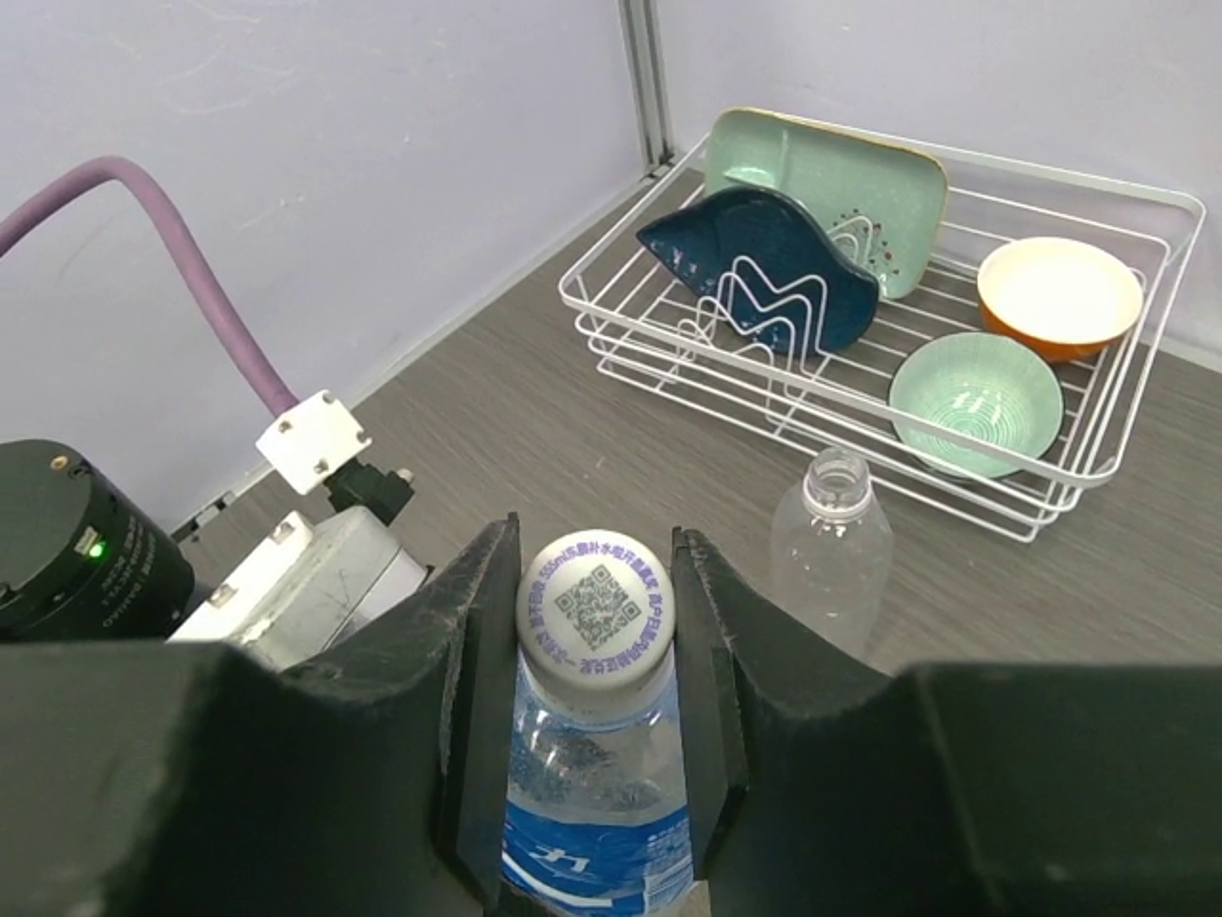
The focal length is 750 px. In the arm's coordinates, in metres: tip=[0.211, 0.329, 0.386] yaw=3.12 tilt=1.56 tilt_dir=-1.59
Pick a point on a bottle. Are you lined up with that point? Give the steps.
Bottle: at (833, 539)
Spot straight below the gripper: (729, 884)
Offset right in the image ≈ 0.073 m
Offset up in the image ≈ 0.118 m
Image right, in the arm's axes = (cos(yaw), sin(yaw)) = (cos(3.12), sin(3.12)) = (-1.000, 0.022)
Image up, in the arm's axes = (-sin(yaw), cos(yaw)) = (-0.022, -1.000)
Move = offset right * image right + offset up * image up = 0.073 * (-1.000, 0.022) + 0.118 * (-0.022, -1.000) = (-0.076, -0.116) m
Goal = tip + move = (0.211, 0.329) + (-0.076, -0.116) = (0.135, 0.213) m
Length of the move = sqrt((-0.076)^2 + (-0.116)^2) = 0.139 m
Lined up (within 0.02 m)? 0.139 >= 0.02, so no
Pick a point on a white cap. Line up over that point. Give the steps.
White cap: at (596, 597)
Spot straight below the gripper: (729, 884)
Offset right in the image ≈ 0.003 m
Offset up in the image ≈ -0.020 m, ignoring height (the point only appears above the landing spot because of the viewpoint)
Image right, in the arm's axes = (cos(yaw), sin(yaw)) = (cos(3.12), sin(3.12)) = (-1.000, 0.022)
Image up, in the arm's axes = (-sin(yaw), cos(yaw)) = (-0.022, -1.000)
Move = offset right * image right + offset up * image up = 0.003 * (-1.000, 0.022) + (-0.020) * (-0.022, -1.000) = (-0.003, 0.020) m
Goal = tip + move = (0.211, 0.329) + (-0.003, 0.020) = (0.208, 0.349) m
Length of the move = sqrt((-0.003)^2 + 0.020^2) = 0.02022 m
Already lined up (within 0.02 m)? 0.02022 >= 0.02, so no
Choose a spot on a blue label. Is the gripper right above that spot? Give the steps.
Blue label: at (587, 868)
Spot straight below the gripper: (729, 884)
Offset right in the image ≈ -0.013 m
Offset up in the image ≈ -0.047 m, ignoring height (the point only appears above the landing spot because of the viewpoint)
Image right, in the arm's axes = (cos(yaw), sin(yaw)) = (cos(3.12), sin(3.12)) = (-1.000, 0.022)
Image up, in the arm's axes = (-sin(yaw), cos(yaw)) = (-0.022, -1.000)
Move = offset right * image right + offset up * image up = -0.013 * (-1.000, 0.022) + (-0.047) * (-0.022, -1.000) = (0.014, 0.047) m
Goal = tip + move = (0.211, 0.329) + (0.014, 0.047) = (0.225, 0.376) m
Length of the move = sqrt(0.014^2 + 0.047^2) = 0.049 m
Lined up (within 0.02 m)? 0.049 >= 0.02, so no
